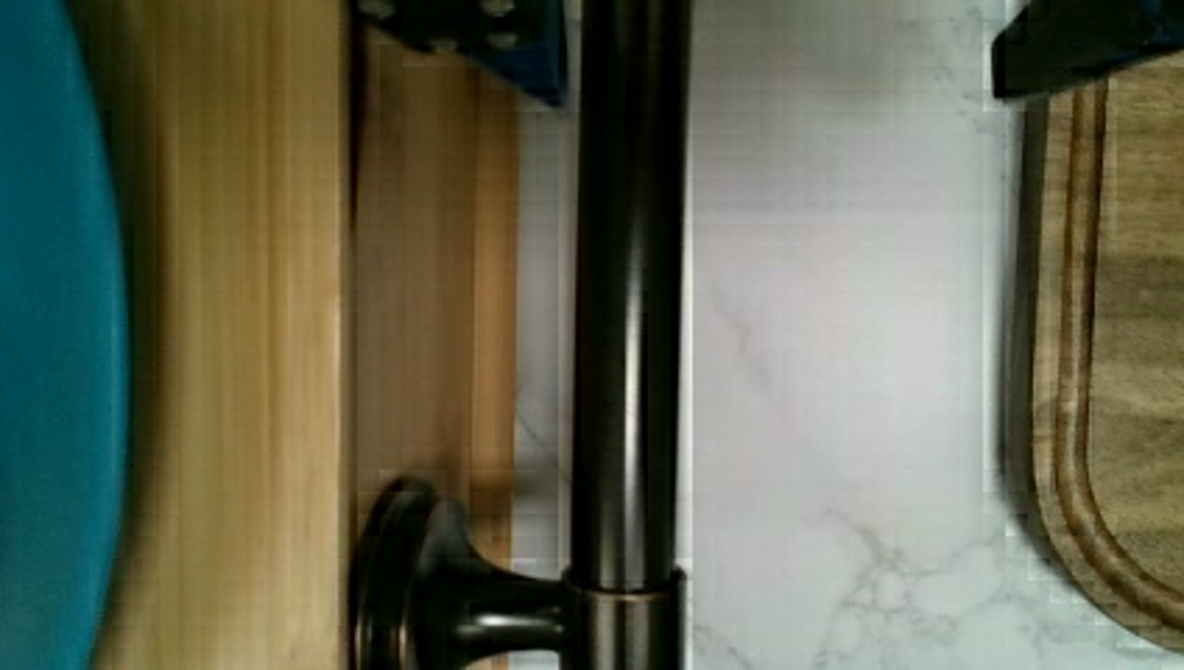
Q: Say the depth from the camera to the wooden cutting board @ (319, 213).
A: Around 12.5 cm.
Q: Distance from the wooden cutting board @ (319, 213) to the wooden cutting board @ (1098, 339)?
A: They're about 19.6 cm apart.
